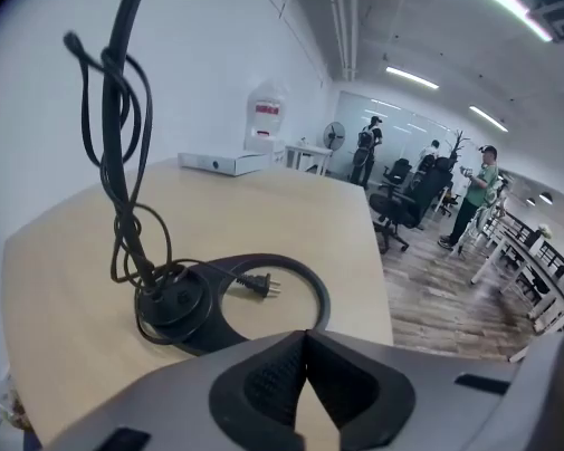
Operator: what depth is point (438, 271) at
Options: 2.7 m | 1.4 m
Robot: 1.4 m
Operator: Which has the larger distance to the camera, point (289, 144) or point (172, 328)?
Options: point (172, 328) | point (289, 144)
Robot: point (289, 144)
Operator: how far between point (172, 328) and point (403, 236)
Options: 0.2 m | 2.6 m | 1.2 m | 0.5 m
Robot: 2.6 m
Operator: Tell me how much more distant point (372, 246) is than point (298, 267). Round it.
Robot: 0.1 m
Operator: the depth at point (403, 236)?
Options: 2.0 m | 3.6 m
Robot: 2.0 m
